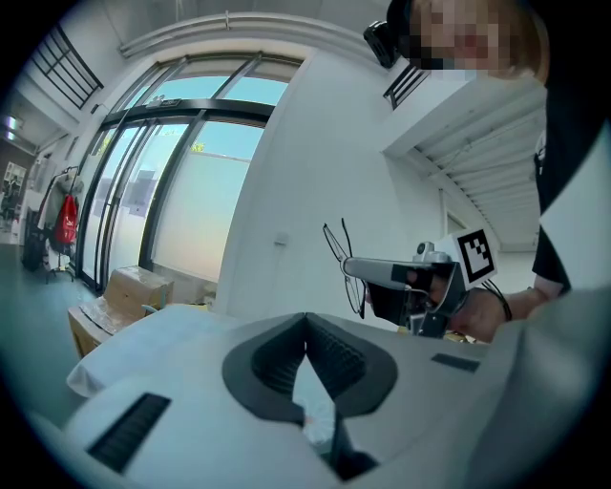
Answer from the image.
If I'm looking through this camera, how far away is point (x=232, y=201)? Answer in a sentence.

In this image, the depth of point (x=232, y=201) is roughly 1.311 metres.

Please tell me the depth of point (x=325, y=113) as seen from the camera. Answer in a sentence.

The camera sees point (x=325, y=113) at a depth of 1.212 metres.

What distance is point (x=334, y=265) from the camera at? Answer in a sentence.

Along the camera's viewing axis, point (x=334, y=265) is 1.091 metres out.

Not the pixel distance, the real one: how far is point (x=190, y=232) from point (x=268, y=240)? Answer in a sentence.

The straight-line distance between point (x=190, y=232) and point (x=268, y=240) is 0.923 metres.

